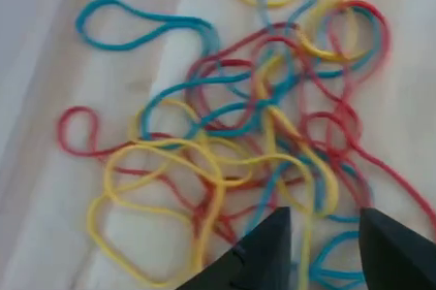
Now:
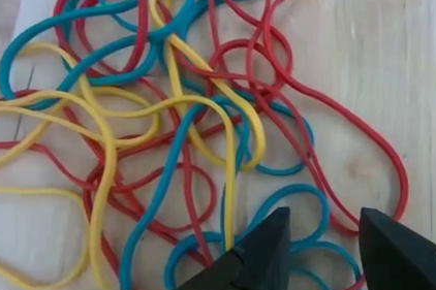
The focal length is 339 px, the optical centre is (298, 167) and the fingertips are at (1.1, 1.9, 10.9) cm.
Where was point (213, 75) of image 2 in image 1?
[300, 139]
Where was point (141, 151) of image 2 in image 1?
[238, 190]
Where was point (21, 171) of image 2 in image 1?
[148, 194]
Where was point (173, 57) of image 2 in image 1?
[270, 121]
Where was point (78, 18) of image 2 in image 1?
[202, 83]
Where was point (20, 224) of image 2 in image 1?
[143, 233]
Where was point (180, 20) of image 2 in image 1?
[277, 91]
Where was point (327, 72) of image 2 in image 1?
[386, 143]
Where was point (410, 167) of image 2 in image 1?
out of view
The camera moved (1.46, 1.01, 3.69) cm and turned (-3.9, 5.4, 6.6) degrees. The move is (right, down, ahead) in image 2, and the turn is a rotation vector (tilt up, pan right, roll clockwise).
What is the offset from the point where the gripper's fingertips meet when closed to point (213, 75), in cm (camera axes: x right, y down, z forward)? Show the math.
Same point in image 1: (300, 139)
Lens distortion: small
Corrected for the turn = (300, 139) rotated by (3.9, -5.4, -6.6) degrees = (263, 117)
Parallax in x = 263 - 213 = 50 px
Pixels from centre = 263 - 298 = -35 px
Depth = (focal length * move right - pixels from centre * move ahead) / parallax = (339 * 1.46 - (-35) * 3.69) / 50 = (494.94 - (-129.15)) / 50 = 624.09 / 50 = 12.5 cm
Right of the camera = (x - centre x) * depth / focal length = (213 - 298) * 12.5 / 339 = -3.1 cm
Down from the camera = (y - centre y) * depth / focal length = (75 - 167) * 12.5 / 339 = -3.4 cm
From the fingertips = (right, down, depth) - fingertips = (-3.1, -3.4, 12.5) - (1.1, 1.9, 10.9) = (-4.2, -5.3, 1.6) cm
Would closing now pinch that exact spot? no
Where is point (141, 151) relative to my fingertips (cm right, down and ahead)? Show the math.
Same point in image 1: (238, 190)
Lens distortion: small
Corrected for the turn = (238, 190) rotated by (3.9, -5.4, -6.6) degrees = (206, 176)
Parallax in x = 206 - 141 = 65 px
Pixels from centre = 206 - 298 = -92 px
Depth = (focal length * move right - pixels from centre * move ahead) / parallax = (339 * 1.46 - (-92) * 3.69) / 65 = (494.94 - (-339.48)) / 65 = 834.42 / 65 = 12.8 cm
Right of the camera = (x - centre x) * depth / focal length = (141 - 298) * 12.8 / 339 = -5.9 cm
Down from the camera = (y - centre y) * depth / focal length = (151 - 167) * 12.8 / 339 = -0.6 cm
From the fingertips = (right, down, depth) - fingertips = (-5.9, -0.6, 12.8) - (1.1, 1.9, 10.9) = (-7.0, -2.5, 1.9) cm
Would closing now pinch that exact spot? no
